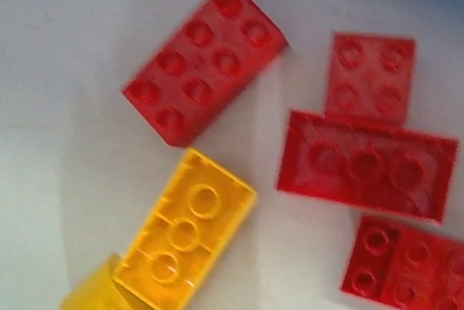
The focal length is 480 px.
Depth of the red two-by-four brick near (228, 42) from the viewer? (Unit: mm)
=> 184 mm
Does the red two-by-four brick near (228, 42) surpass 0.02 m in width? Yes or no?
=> yes
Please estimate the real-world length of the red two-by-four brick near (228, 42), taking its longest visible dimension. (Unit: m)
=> 0.062 m
